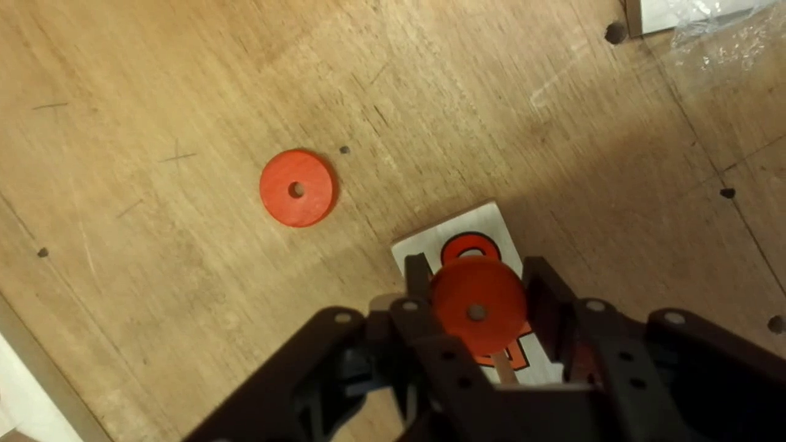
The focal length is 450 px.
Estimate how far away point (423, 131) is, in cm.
21.3
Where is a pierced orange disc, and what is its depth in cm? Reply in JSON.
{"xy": [298, 189], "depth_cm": 21.7}
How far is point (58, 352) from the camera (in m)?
0.246
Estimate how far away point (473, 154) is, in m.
0.213
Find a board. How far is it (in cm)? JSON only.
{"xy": [470, 234], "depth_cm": 21.5}
